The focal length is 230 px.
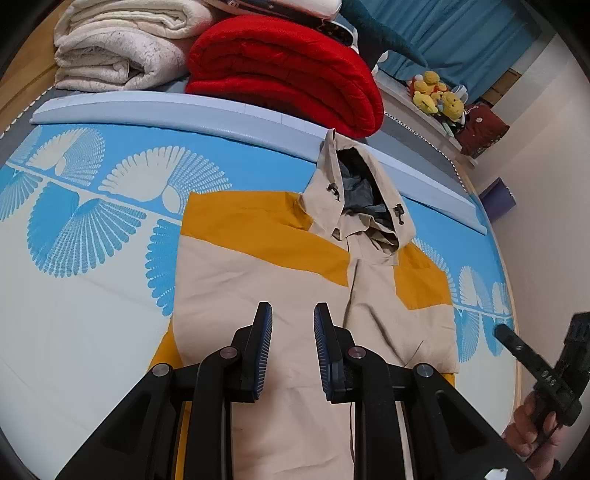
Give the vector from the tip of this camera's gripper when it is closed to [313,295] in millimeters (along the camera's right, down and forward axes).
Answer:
(28, 31, 197)

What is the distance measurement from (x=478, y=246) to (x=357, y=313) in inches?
30.82

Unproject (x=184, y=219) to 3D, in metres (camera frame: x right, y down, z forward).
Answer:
(-0.152, -0.042, 0.289)

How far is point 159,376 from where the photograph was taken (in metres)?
0.061

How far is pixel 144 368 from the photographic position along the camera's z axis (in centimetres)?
20.6

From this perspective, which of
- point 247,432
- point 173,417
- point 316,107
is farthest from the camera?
point 316,107

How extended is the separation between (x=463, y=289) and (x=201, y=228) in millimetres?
689

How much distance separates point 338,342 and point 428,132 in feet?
4.378

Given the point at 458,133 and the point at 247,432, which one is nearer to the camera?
the point at 247,432

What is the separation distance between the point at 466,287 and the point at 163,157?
33.46 inches

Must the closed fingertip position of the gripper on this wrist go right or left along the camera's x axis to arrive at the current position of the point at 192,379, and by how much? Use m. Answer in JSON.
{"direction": "left", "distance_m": 0.037}

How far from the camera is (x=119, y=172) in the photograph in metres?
0.300

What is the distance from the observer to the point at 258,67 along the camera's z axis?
41.2 centimetres

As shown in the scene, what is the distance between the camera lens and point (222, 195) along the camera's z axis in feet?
1.130

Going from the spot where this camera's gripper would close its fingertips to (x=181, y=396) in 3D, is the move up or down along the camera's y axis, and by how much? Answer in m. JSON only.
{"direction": "down", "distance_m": 0.019}

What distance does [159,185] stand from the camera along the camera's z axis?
32.4cm

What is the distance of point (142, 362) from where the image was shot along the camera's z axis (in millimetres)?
209

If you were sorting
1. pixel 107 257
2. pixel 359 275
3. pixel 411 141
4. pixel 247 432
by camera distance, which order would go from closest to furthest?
1. pixel 247 432
2. pixel 107 257
3. pixel 359 275
4. pixel 411 141

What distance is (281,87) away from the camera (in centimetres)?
46.6

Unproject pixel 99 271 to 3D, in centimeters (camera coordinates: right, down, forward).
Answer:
(-27.1, 3.0, 22.8)

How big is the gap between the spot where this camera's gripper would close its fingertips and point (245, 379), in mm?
65

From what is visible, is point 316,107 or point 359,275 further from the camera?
point 316,107

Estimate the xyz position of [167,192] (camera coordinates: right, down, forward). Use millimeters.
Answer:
(-209, -95, 325)

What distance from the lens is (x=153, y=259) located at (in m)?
0.272

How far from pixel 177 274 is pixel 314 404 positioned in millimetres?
248

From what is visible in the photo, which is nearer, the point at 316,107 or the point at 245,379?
the point at 245,379

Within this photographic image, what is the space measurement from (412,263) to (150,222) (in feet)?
1.679
